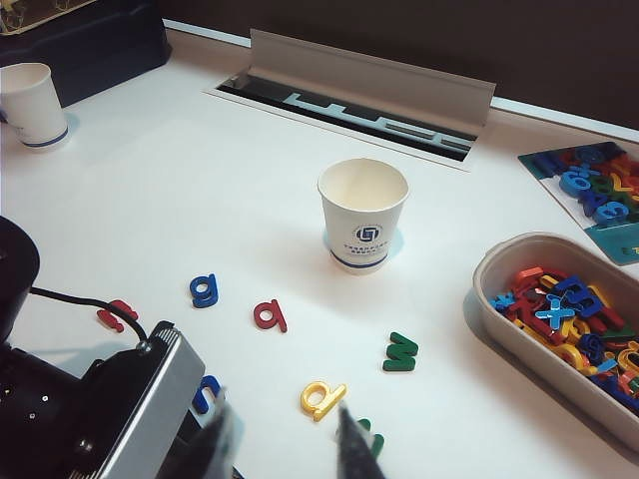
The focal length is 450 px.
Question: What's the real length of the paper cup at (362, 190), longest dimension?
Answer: I make the paper cup at (362, 190) about 99 millimeters.

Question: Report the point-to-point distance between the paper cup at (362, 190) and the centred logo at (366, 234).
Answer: Looks like 58 millimeters.

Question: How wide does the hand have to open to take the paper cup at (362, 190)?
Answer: Probably around 64 millimeters.

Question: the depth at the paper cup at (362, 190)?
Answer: I'd say 410 millimeters.

